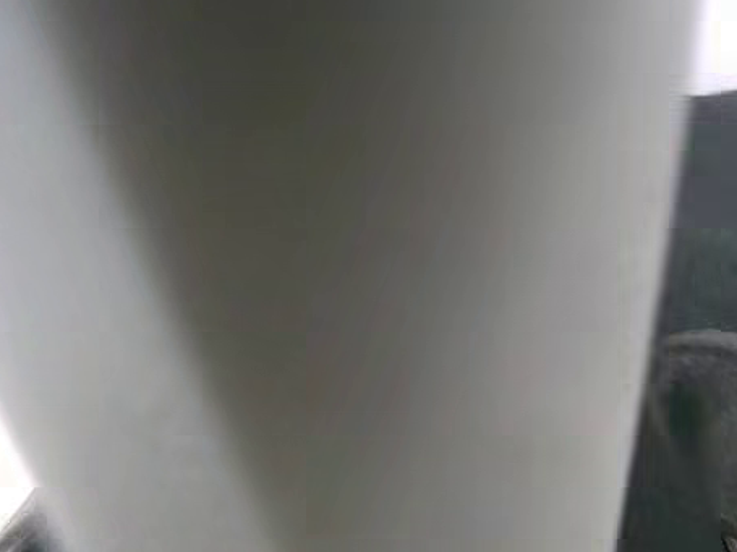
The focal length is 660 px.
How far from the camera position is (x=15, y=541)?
0.226 ft

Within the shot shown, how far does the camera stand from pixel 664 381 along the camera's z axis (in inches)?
3.29

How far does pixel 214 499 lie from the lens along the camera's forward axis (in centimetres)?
12.0

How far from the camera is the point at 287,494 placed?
0.12 m

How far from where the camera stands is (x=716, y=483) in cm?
7.2

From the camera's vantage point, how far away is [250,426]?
0.13 metres
